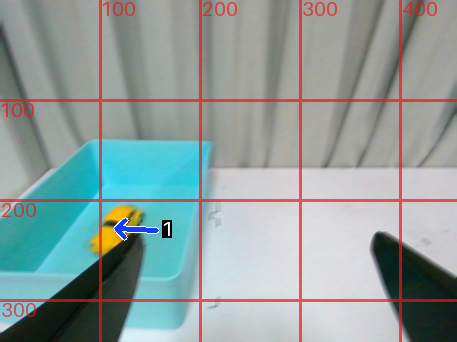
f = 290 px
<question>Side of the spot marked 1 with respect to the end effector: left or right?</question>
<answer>That's left.</answer>
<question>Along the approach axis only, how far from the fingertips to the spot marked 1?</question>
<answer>9.5 inches along the approach axis.</answer>
